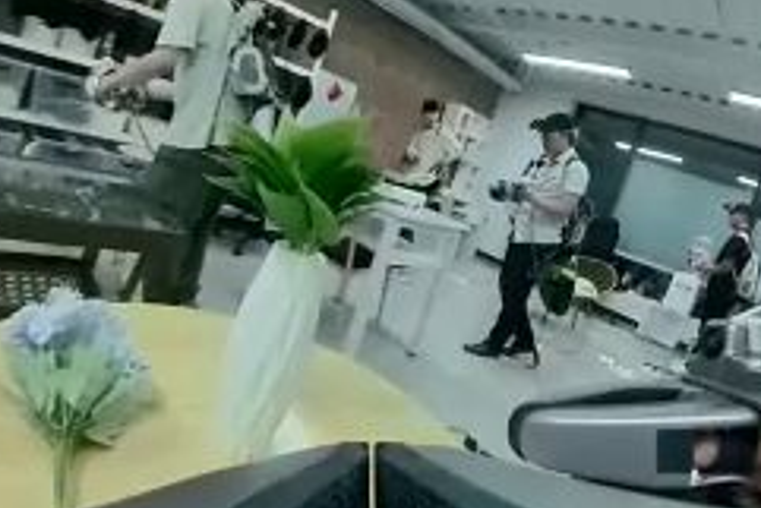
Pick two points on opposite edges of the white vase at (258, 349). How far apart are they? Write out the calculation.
True size ≈ 7.0 cm
Opposite edges: (227, 339), (305, 365)
Size in the image = √((305 − 227)² + (365 − 339)²) = 82 px
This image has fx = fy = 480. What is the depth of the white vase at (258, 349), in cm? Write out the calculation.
Depth = focal length × true size / size in the image = 480 × 7.0 / 82 = 41.0 cm
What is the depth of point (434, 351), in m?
2.800
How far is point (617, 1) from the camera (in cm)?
352.5
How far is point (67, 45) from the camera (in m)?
2.597
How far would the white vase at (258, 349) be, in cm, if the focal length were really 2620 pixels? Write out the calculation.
Depth = focal length × true size / size in the image = 2620 × 7.0 / 82 = 223.7 cm
